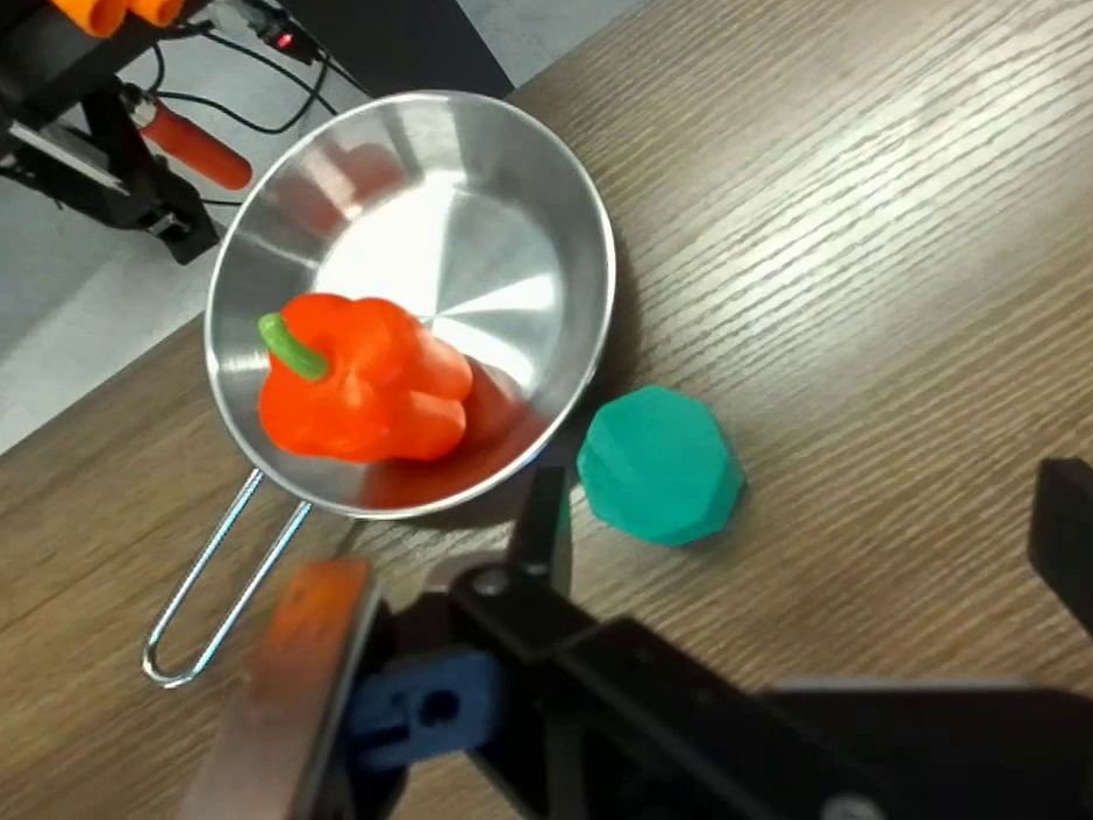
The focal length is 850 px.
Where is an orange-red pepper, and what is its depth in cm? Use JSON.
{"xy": [363, 379], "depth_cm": 21.9}
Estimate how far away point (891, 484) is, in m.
0.240
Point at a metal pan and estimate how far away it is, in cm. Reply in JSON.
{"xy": [561, 214], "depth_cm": 26.9}
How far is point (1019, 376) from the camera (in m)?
0.238
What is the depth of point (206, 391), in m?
0.296
